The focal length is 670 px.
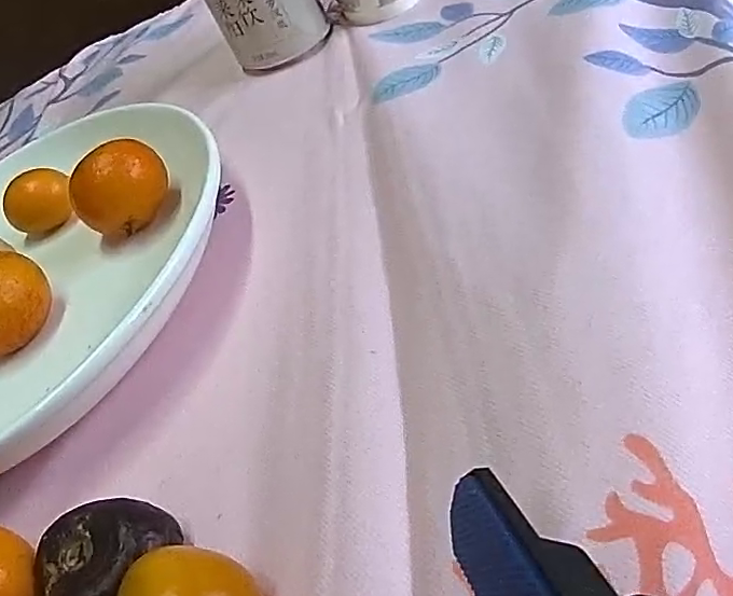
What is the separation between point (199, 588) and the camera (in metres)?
0.138

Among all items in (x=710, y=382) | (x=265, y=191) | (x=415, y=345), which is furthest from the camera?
(x=265, y=191)

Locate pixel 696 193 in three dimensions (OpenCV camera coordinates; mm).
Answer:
(111, -33, 199)

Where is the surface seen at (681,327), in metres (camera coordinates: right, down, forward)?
(0.089, 0.008, 0.172)

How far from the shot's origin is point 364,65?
346mm

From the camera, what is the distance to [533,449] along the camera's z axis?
0.162m

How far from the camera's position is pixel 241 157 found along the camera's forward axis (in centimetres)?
32.7

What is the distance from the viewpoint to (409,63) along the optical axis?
329mm

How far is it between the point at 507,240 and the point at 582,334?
4.8 centimetres

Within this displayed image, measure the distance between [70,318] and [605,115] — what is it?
0.776 feet

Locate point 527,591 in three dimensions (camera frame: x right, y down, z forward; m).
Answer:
(0.024, 0.040, 0.086)

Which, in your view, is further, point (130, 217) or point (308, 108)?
point (308, 108)

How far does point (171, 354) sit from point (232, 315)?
0.089 feet

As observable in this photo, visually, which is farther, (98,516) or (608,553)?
(98,516)

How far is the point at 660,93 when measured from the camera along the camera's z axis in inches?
9.21

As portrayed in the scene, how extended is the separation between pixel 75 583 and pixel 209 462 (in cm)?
5.8

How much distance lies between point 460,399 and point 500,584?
90mm

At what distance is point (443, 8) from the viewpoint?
1.184 ft

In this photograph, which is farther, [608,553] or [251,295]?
[251,295]

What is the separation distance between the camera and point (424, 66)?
0.321 meters

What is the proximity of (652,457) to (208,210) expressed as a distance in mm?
174

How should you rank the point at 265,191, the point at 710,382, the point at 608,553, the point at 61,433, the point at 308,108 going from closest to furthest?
the point at 608,553, the point at 710,382, the point at 61,433, the point at 265,191, the point at 308,108

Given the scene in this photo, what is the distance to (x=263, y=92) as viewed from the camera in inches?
14.70
